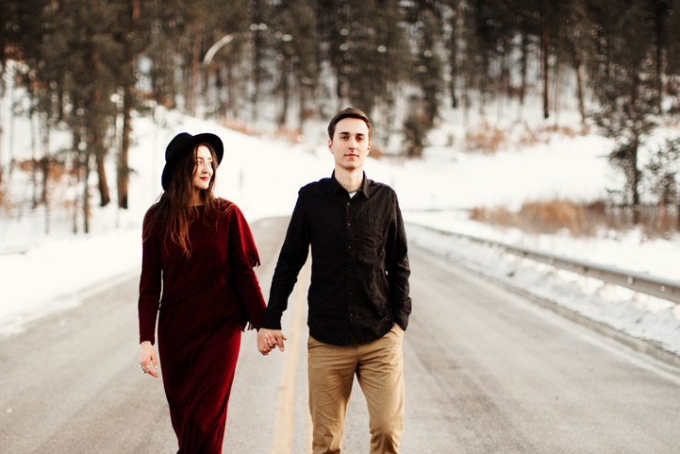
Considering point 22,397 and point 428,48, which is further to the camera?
point 428,48

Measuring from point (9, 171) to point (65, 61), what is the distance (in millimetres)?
12615

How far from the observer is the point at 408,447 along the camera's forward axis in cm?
497

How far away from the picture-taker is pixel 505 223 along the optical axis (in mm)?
30637

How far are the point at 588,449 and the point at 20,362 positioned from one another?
5907mm

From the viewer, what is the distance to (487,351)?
8.42m

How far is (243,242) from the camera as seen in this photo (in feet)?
12.4

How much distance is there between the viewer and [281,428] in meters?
5.39

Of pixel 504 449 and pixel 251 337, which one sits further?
pixel 251 337

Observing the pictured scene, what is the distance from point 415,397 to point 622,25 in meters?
57.0

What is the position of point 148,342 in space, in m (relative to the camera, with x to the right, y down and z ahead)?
(-1.06, 0.64, 3.67)

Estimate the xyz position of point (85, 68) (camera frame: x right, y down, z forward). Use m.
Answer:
(-10.73, -6.61, 28.79)

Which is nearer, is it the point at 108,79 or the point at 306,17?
the point at 108,79

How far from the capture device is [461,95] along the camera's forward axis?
78.2 metres

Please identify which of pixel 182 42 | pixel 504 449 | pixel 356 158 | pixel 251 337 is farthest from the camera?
pixel 182 42

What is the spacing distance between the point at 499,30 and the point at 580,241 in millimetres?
57095

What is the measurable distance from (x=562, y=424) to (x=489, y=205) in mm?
41795

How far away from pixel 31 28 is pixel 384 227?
3648 centimetres

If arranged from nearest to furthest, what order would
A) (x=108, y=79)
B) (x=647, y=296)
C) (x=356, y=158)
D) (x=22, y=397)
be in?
(x=356, y=158) < (x=22, y=397) < (x=647, y=296) < (x=108, y=79)

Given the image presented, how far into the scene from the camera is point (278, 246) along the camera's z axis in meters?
22.1

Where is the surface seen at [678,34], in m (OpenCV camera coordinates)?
(19.03, -10.71, 39.19)

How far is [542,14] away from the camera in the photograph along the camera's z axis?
70.6 meters

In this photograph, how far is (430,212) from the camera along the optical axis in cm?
4773
